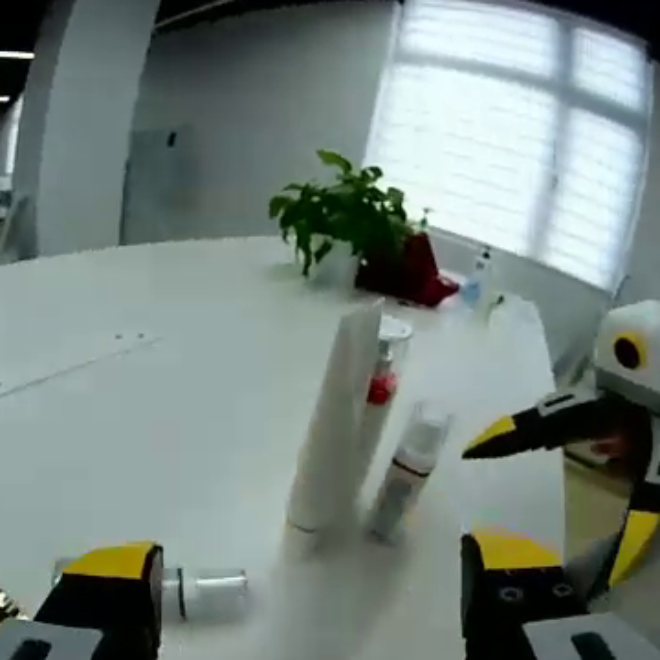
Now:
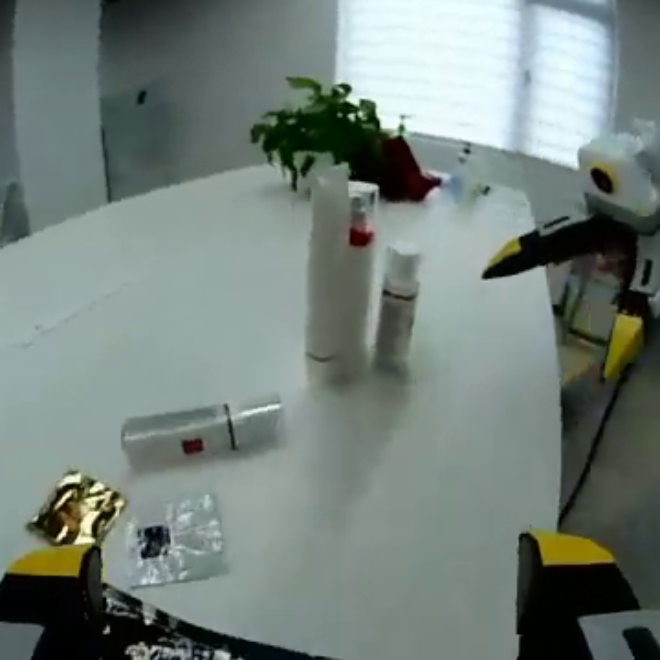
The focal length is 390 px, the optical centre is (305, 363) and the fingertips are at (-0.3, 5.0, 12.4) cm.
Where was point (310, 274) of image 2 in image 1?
[313, 427]
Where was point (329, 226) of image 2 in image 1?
[348, 374]
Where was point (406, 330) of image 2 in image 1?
[411, 508]
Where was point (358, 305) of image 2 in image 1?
[361, 465]
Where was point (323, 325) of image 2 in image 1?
[316, 492]
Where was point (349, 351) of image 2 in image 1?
[340, 519]
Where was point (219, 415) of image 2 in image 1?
[168, 583]
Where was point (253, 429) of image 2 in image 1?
[207, 604]
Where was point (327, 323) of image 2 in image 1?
[321, 491]
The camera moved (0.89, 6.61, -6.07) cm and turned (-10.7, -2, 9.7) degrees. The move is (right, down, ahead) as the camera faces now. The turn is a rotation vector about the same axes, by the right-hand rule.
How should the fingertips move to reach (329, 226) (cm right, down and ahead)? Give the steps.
In image 1: (348, 374)
Lens distortion: too large to triangulate
Estimated depth ≈ 25.8 cm
Right of the camera ≈ 1.6 cm
Down from the camera ≈ -9.5 cm
Offset = (right, down, depth) - fingertips = (1.6, -9.5, 25.8) - (-0.3, 5.0, 12.4) = (1.9, -14.5, 13.4) cm
If I closed now, would that point be between the fingertips? no
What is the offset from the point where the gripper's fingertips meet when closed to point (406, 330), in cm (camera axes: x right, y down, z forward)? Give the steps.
In image 1: (411, 508)
Lens distortion: too large to triangulate
Estimated depth ≈ 33.6 cm
Right of the camera ≈ 8.9 cm
Down from the camera ≈ -2.9 cm
Offset = (right, down, depth) - fingertips = (8.9, -2.9, 33.6) - (-0.3, 5.0, 12.4) = (9.2, -7.9, 21.2) cm
If I closed now, would that point be between the fingertips? no
